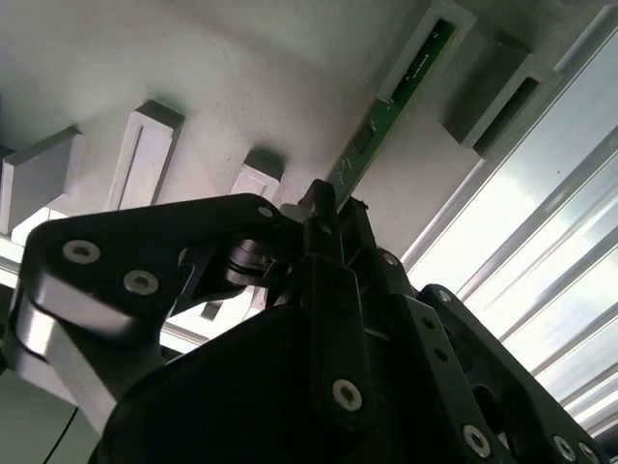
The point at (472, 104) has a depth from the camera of 142mm.
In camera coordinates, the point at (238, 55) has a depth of 147mm.
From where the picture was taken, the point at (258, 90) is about 154mm away.
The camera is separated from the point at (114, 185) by 167mm.
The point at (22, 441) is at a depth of 1118mm.
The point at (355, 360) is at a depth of 74mm.
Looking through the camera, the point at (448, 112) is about 155mm away.
